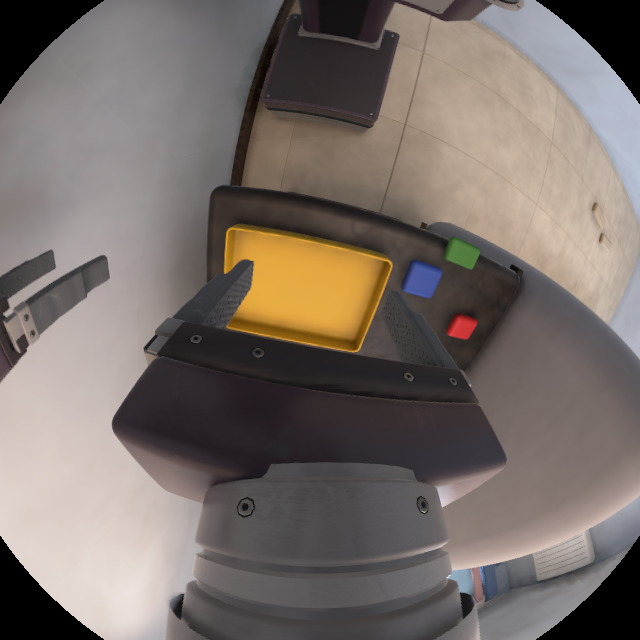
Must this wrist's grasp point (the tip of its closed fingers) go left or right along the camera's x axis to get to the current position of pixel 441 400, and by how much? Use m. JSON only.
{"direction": "right", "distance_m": 0.039}

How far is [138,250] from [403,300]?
0.53 metres

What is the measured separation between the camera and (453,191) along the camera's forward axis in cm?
84.9

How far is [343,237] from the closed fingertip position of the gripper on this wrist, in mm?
146

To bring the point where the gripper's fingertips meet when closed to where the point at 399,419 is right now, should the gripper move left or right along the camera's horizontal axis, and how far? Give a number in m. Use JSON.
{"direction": "right", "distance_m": 0.021}

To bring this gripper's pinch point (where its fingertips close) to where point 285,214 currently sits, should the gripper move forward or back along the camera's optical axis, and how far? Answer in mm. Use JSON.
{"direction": "forward", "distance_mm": 97}

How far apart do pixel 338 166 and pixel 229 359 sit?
1.02 metres

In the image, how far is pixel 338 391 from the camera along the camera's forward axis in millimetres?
62

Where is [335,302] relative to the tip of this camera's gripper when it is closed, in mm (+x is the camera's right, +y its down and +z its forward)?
(23, -1, 167)

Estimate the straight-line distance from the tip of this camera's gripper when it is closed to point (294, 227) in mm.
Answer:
149

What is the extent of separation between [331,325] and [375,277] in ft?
0.34

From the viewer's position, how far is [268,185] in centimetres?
87.7

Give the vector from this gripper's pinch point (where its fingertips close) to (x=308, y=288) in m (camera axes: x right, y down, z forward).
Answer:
(-0.017, -0.021, 0.154)

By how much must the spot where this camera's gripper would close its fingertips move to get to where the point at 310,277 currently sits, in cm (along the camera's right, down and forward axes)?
(-1.4, -3.5, 14.5)

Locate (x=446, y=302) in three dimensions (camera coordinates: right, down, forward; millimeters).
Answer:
(212, -29, 349)

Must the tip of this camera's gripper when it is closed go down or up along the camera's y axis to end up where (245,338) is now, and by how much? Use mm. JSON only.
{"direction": "down", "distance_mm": 31}

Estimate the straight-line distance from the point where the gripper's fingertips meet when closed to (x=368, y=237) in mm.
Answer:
156

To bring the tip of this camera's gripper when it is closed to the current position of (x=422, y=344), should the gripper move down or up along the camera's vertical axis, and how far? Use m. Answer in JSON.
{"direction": "down", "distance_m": 0.039}

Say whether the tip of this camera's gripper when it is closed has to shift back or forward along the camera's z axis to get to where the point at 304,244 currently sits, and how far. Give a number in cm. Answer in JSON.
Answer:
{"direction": "forward", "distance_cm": 11.8}

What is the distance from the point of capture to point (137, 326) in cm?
44.1
